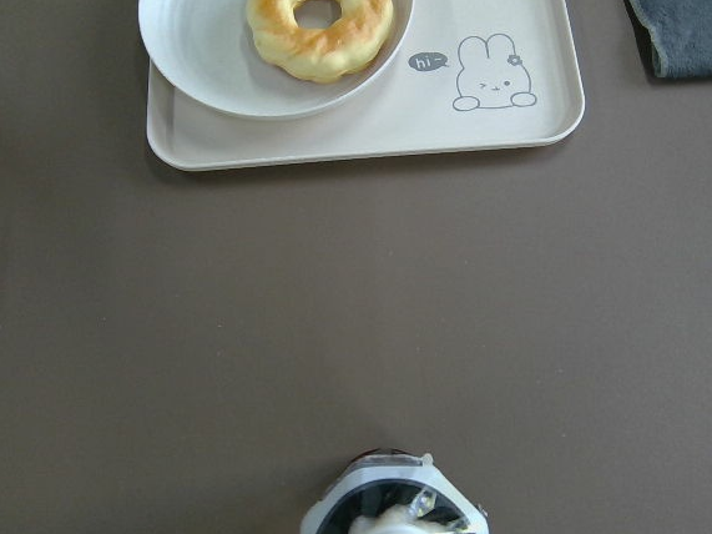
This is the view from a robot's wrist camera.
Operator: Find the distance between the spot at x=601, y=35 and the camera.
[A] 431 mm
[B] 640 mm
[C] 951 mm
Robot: [A] 431 mm
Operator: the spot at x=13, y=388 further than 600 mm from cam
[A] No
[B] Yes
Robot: [A] No
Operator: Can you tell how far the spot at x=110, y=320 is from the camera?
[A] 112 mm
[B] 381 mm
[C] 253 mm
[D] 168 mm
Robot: [B] 381 mm
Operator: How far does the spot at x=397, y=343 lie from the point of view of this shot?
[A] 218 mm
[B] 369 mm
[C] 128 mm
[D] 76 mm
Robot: [B] 369 mm
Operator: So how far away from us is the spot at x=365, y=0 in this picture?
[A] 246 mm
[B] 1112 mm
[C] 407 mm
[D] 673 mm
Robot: [C] 407 mm
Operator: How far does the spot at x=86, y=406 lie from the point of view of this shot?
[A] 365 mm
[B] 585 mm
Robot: [A] 365 mm
